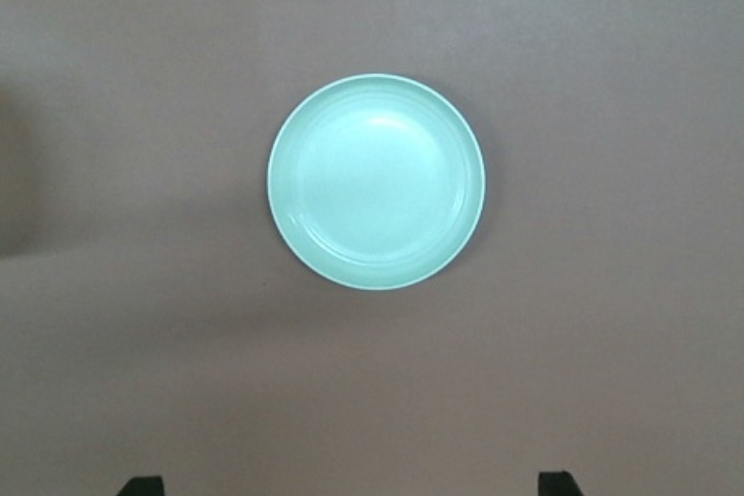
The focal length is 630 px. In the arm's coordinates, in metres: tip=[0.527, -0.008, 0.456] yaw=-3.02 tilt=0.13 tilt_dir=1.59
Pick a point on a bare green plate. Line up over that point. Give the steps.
Bare green plate: pixel (375, 182)
Going straight down, the gripper lands at: (394, 186)
Error right in the picture ≈ -0.019 m
Error up in the picture ≈ 0.004 m
Picture right, in the arm's axes = (cos(yaw), sin(yaw)) = (cos(-3.02), sin(-3.02)) = (-0.993, -0.121)
Picture up, in the arm's axes = (-sin(yaw), cos(yaw)) = (0.121, -0.993)
Move = error right × picture right + error up × picture up = -0.019 × (-0.993, -0.121) + 0.004 × (0.121, -0.993) = (0.019, -0.002) m
Target = tip + move = (0.527, -0.008) + (0.019, -0.002) = (0.546, -0.010) m
Distance to move = √(0.019² + (-0.002)²) = 0.019 m
Already lined up (within 0.02 m)? 0.019 < 0.02, so yes
